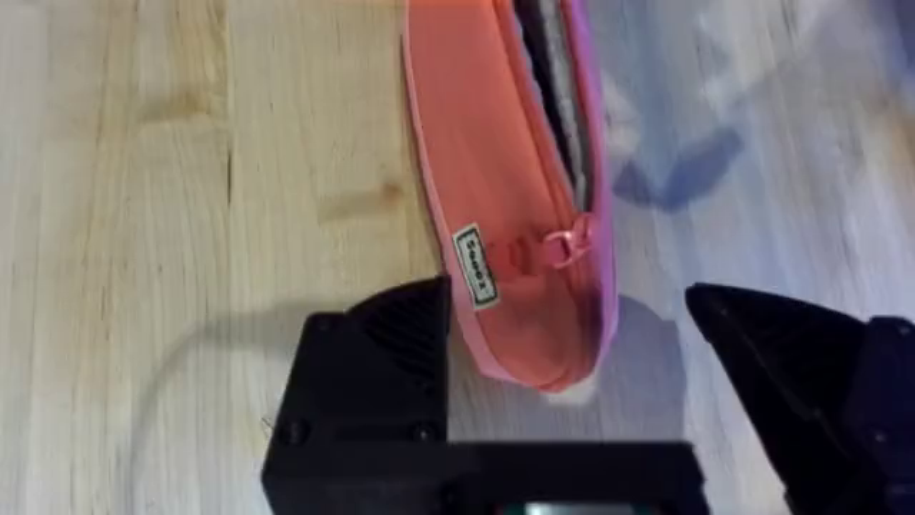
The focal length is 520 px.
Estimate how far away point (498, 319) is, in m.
0.233
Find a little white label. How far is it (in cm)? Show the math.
Pixel: (475, 268)
Endpoints: (463, 228), (487, 306)
Size in pixels = sqrt((487 - 463)^2 + (306 - 228)^2) = 82 px
True size ≈ 3.7 cm
Distance from the camera = focal length * true size / size in pixels = 520 * 3.7 / 82 = 23.5 cm
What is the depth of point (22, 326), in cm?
25.1
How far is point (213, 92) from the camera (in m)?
0.282
